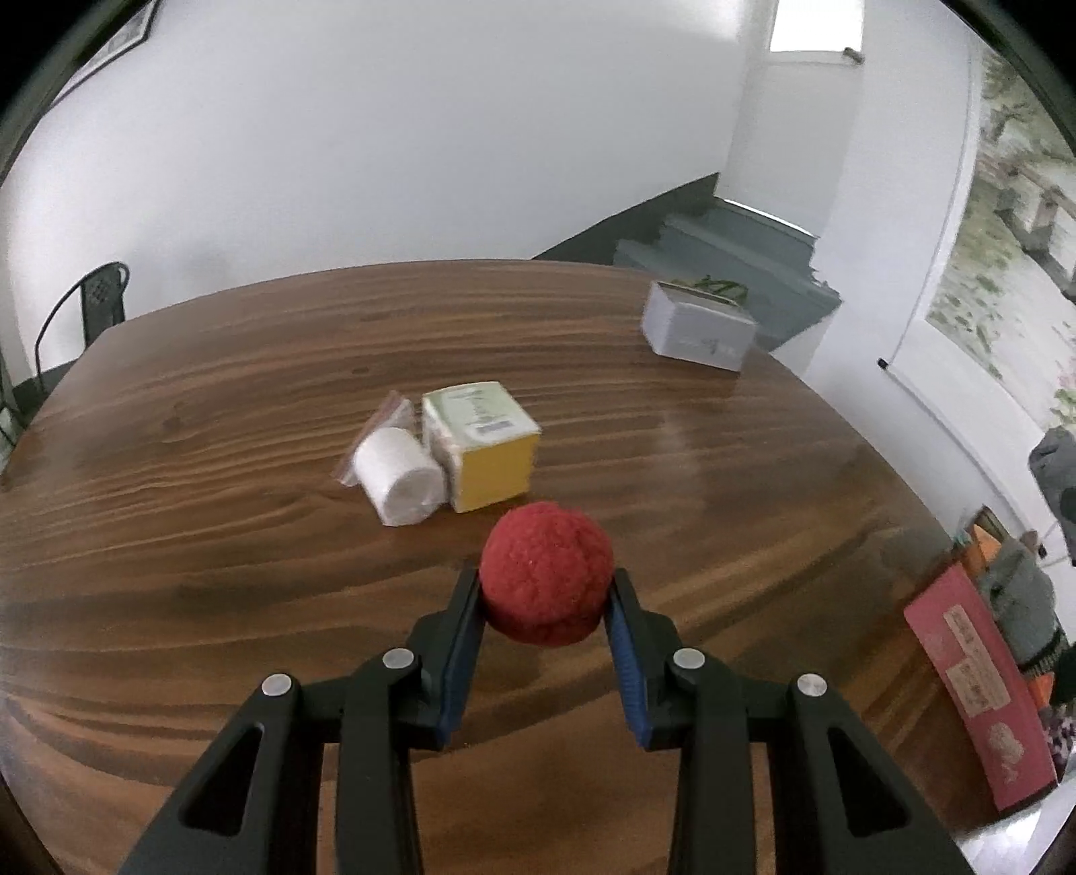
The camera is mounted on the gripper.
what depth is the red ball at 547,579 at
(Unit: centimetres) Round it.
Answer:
About 10 centimetres
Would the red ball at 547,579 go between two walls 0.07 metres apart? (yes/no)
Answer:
Yes
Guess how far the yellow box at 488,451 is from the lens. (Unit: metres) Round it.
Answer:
About 0.20 metres
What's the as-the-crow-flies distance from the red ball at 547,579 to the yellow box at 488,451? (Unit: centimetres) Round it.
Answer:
About 11 centimetres
